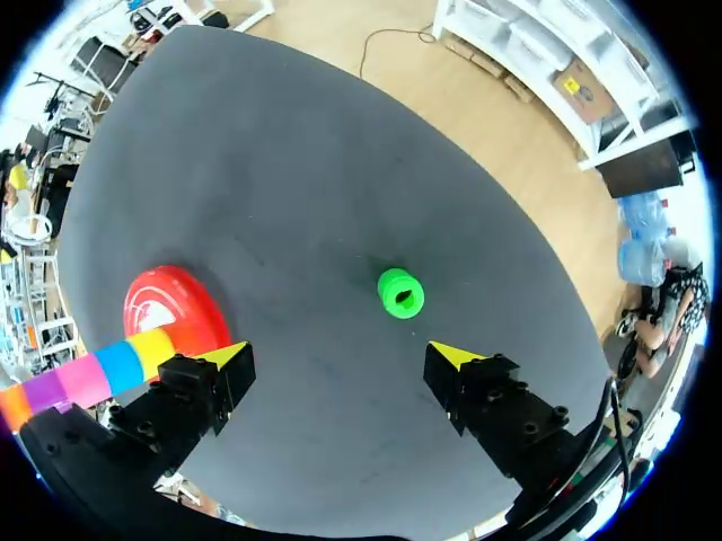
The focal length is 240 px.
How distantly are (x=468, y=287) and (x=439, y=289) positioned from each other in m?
0.026

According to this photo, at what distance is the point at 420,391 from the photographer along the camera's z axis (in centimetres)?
18.3

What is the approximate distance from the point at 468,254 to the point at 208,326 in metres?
0.232

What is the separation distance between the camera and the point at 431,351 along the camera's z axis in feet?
0.330

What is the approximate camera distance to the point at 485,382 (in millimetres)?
62

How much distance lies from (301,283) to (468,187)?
0.159m

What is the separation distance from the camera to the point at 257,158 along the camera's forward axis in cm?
19.0

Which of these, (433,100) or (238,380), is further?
(433,100)

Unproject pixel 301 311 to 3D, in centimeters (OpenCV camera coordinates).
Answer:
(-3.8, 4.0, 19.2)

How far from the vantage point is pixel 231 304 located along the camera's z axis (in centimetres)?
19.9

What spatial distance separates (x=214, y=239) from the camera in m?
0.198

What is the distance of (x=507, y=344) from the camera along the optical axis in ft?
0.565

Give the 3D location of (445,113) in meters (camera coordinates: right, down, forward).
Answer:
(0.436, -0.673, 0.848)

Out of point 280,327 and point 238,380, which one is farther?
point 280,327

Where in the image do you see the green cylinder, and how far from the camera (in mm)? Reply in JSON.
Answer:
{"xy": [399, 293], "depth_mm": 139}

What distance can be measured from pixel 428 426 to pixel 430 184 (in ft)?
0.733

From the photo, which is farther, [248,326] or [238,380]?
[248,326]

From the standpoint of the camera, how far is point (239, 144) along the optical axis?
7.53 inches
